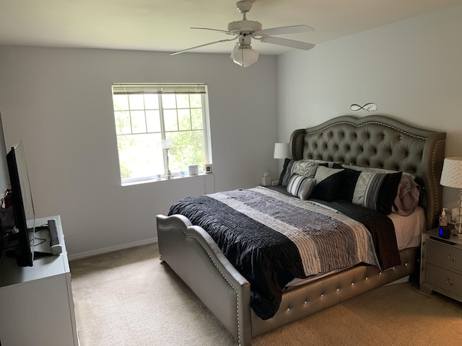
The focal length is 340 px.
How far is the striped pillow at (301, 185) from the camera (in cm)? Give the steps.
Edge pixels: (289, 180), (312, 190)
Physical size ≈ 26.2 cm
Size in pixels = sqrt((312 - 289)^2 + (190 - 180)^2) = 25 px
Distance from the camera = focal length * physical size / size in pixels = 340 * 26.2 / 25 = 356.3 cm
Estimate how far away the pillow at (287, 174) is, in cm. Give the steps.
Edge pixels: (290, 159), (282, 186)
Physical size ≈ 33.8 cm
Size in pixels = sqrt((290 - 282)^2 + (186 - 159)^2) = 28 px
Distance from the camera = focal length * physical size / size in pixels = 340 * 33.8 / 28 = 410.4 cm
